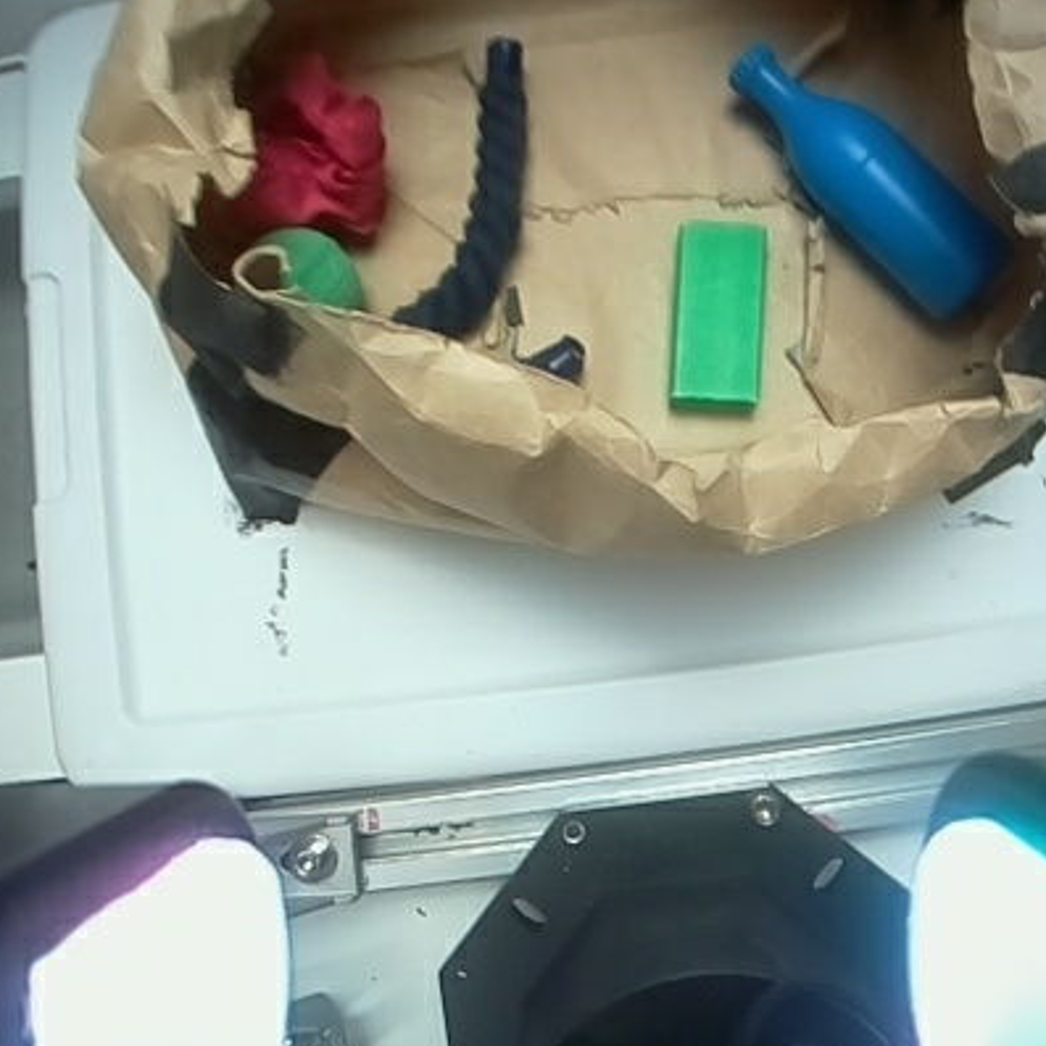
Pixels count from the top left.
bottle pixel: (878, 180)
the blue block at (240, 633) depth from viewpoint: No blue block visible.
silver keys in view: No.
